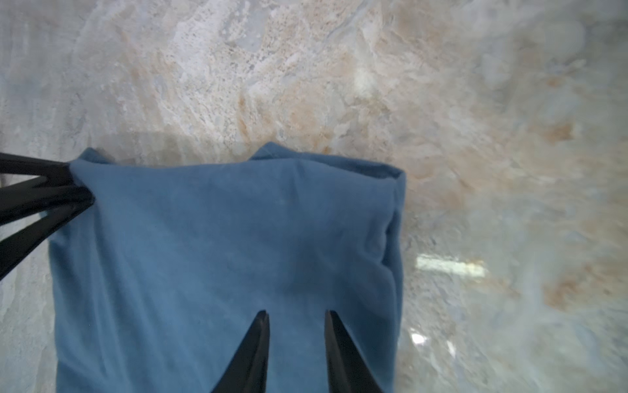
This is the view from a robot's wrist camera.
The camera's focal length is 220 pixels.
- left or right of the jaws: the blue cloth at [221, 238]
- Left.
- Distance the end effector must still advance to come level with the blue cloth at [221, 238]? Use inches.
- 1.8 inches.
